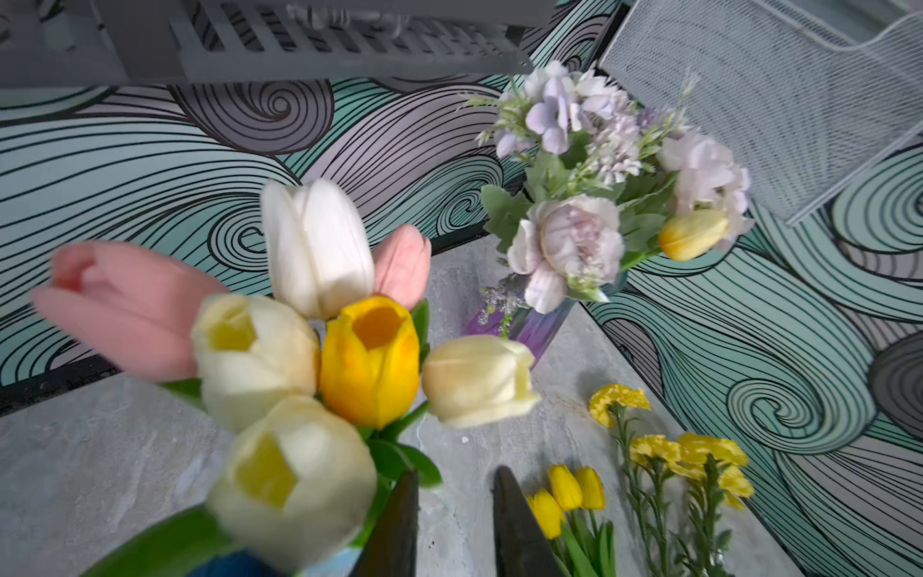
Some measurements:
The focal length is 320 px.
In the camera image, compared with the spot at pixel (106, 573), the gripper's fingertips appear higher.
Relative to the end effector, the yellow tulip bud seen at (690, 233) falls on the right.
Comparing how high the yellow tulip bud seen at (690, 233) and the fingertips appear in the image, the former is higher.
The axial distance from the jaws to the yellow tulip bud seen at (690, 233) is 17.6 cm.
